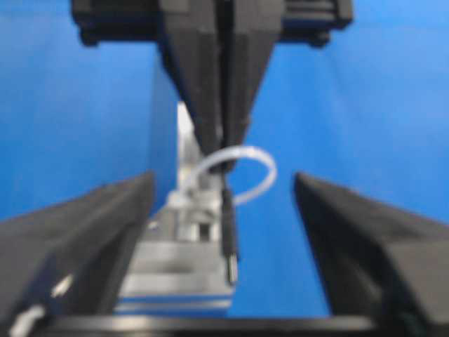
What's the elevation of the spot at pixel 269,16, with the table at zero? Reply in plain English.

It's 131 millimetres up.

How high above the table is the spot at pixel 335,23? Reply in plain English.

It's 108 millimetres up.

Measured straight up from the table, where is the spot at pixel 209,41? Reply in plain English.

Its height is 122 millimetres.

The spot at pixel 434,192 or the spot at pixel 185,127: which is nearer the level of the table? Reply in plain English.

It's the spot at pixel 434,192.

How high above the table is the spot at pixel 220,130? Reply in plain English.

It's 74 millimetres up.

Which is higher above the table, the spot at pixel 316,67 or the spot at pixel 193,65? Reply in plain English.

The spot at pixel 193,65 is higher.

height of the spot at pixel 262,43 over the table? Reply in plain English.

Its height is 122 millimetres.

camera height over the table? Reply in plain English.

The camera is at 245 millimetres.

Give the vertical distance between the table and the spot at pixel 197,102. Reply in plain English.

It's 95 millimetres up.

